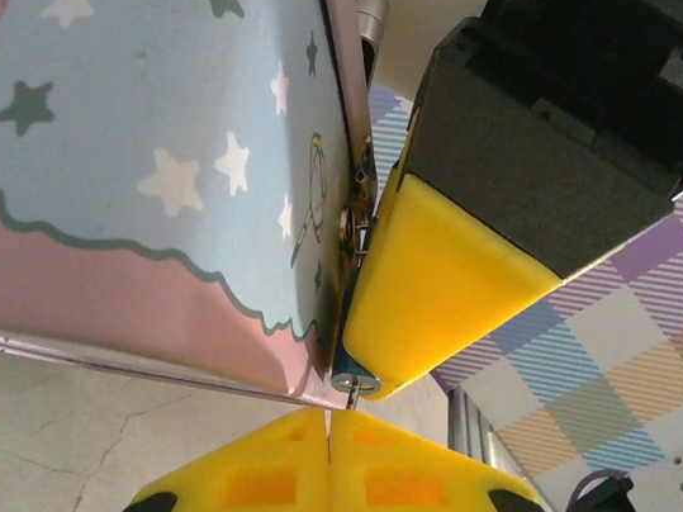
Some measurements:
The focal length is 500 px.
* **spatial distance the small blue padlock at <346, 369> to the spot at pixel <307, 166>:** 5.2 cm
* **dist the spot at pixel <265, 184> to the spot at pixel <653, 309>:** 68.3 cm
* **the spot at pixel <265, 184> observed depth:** 7.2 cm
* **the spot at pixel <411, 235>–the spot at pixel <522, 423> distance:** 68.9 cm
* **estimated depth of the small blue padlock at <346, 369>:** 11.8 cm
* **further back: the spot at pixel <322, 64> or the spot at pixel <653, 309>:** the spot at pixel <653, 309>
